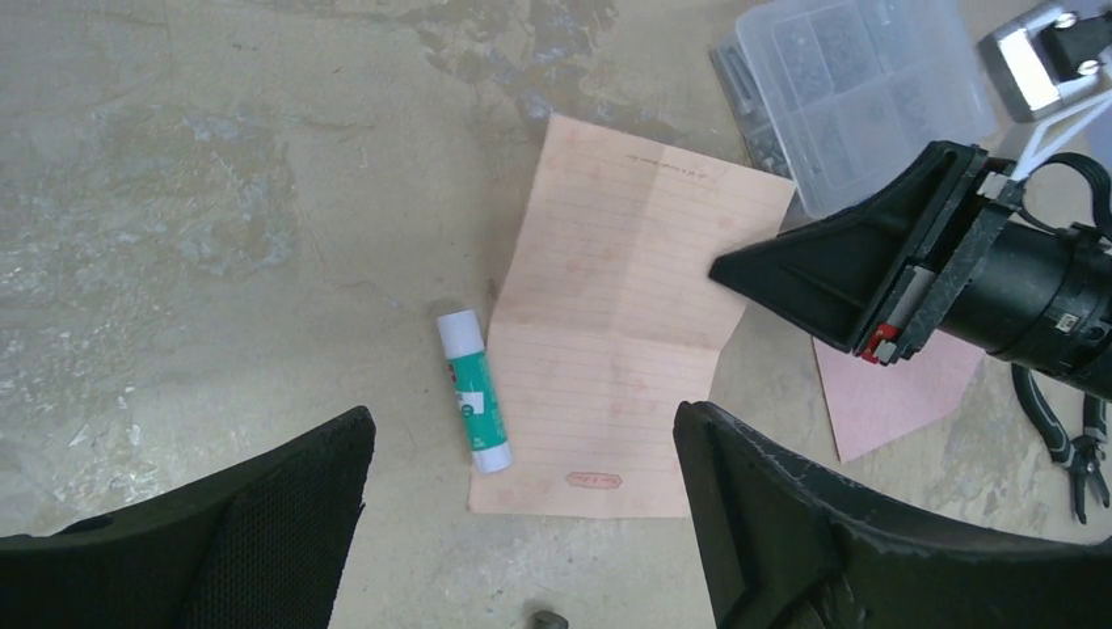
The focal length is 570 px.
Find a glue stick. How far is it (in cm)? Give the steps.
Position in the image: (460, 337)
Opposite edges: (455, 314), (496, 471)
Size in the image = sqrt((496 - 455)**2 + (471 - 314)**2) = 162 px
Physical size ~ 8.1 cm
Depth = focal length * physical size / size in the image = 570 * 8.1 / 162 = 28.5 cm
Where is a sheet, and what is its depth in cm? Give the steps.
Position in the image: (615, 320)
Opposite edges: (566, 514), (673, 148)
Size in the image = sqrt((673 - 566)**2 + (514 - 148)**2) = 381 px
Physical size ~ 20.5 cm
Depth = focal length * physical size / size in the image = 570 * 20.5 / 381 = 30.7 cm
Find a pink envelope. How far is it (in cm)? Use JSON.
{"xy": [885, 400], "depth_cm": 41.4}
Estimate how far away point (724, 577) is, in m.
0.110
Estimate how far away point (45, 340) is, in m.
0.228
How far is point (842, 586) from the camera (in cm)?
6.6
